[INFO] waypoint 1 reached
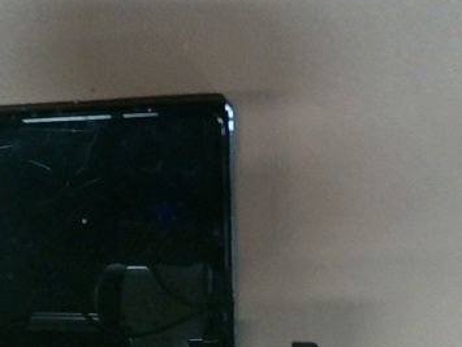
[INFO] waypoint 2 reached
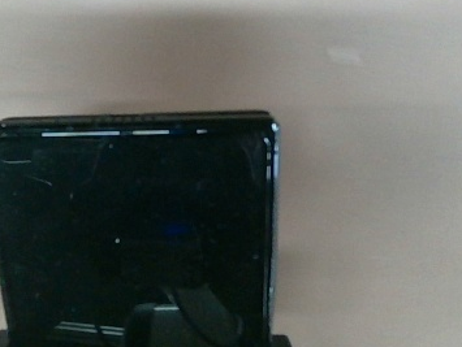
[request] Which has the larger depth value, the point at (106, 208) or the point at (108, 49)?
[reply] the point at (108, 49)
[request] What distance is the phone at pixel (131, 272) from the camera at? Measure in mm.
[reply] 124 millimeters
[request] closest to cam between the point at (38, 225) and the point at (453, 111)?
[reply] the point at (38, 225)
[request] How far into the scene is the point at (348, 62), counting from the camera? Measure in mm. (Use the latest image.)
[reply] 177 millimeters
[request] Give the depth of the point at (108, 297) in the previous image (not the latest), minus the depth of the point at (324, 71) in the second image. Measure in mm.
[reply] -43 millimeters
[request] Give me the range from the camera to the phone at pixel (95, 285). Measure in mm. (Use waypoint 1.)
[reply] 133 millimeters
